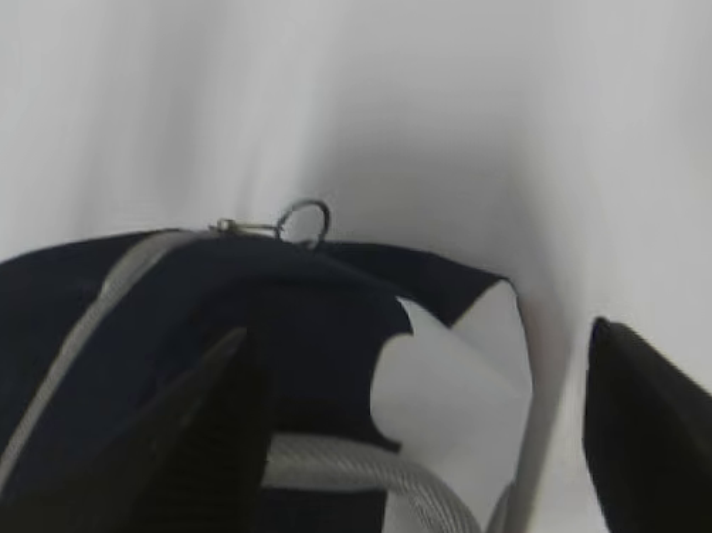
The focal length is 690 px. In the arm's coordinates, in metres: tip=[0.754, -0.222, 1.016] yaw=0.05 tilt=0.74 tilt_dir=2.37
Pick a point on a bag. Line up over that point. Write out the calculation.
Bag: at (206, 404)
Spot straight below the gripper: (684, 324)
Gap right in the picture ≈ -0.010 m
Gap up in the picture ≈ 0.000 m
Picture right, in the arm's axes = (cos(yaw), sin(yaw)) = (cos(0.05), sin(0.05)) = (0.999, 0.050)
Picture up, in the arm's axes = (-sin(yaw), cos(yaw)) = (-0.050, 0.999)
Move = gap right × picture right + gap up × picture up = -0.010 × (0.999, 0.050) + 0.000 × (-0.050, 0.999) = (-0.010, -0.001) m
Target = tip + move = (0.754, -0.222) + (-0.010, -0.001) = (0.744, -0.223) m
Distance to move = √((-0.010)² + (-0.001)²) = 0.010 m
Lined up already (within 0.02 m)? 0.010 < 0.02, so yes
